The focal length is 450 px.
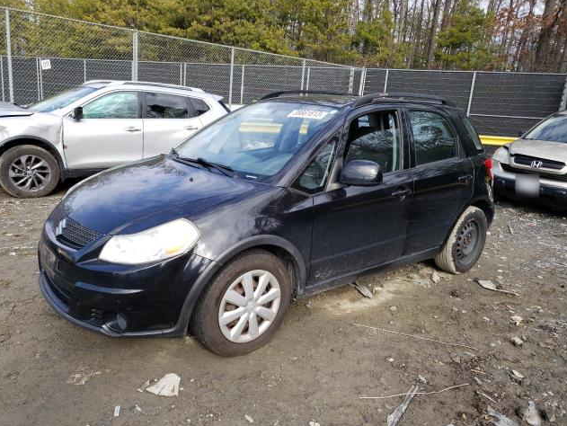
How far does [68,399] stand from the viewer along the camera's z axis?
246cm

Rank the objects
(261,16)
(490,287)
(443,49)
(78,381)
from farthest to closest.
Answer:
(443,49) → (261,16) → (490,287) → (78,381)

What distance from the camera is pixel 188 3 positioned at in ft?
90.4

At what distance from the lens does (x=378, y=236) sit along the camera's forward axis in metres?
3.54

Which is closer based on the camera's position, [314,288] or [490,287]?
[314,288]

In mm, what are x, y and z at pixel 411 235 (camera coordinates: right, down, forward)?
(1093, 196, 3835)

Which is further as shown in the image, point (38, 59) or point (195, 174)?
point (38, 59)

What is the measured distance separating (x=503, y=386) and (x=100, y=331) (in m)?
2.48

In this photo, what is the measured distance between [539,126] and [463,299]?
18.0 feet

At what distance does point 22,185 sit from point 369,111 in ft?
17.0

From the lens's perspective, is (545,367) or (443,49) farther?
(443,49)

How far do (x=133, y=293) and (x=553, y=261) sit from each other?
480 centimetres

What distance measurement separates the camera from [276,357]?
297cm

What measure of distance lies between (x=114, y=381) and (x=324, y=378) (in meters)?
1.26

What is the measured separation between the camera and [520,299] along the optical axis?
4.14 m

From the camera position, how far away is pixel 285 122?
3.53 m

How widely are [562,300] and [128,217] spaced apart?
3899 mm

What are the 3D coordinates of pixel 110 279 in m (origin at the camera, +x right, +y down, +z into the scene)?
(-0.94, 0.37, 2.45)

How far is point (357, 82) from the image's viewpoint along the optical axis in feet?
55.1

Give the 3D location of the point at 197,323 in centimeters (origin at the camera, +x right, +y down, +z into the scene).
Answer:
(-51, 66, 268)

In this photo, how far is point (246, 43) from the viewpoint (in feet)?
89.1

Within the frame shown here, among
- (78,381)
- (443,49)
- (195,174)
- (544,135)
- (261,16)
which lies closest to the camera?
(78,381)

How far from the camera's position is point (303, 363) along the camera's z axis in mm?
2922
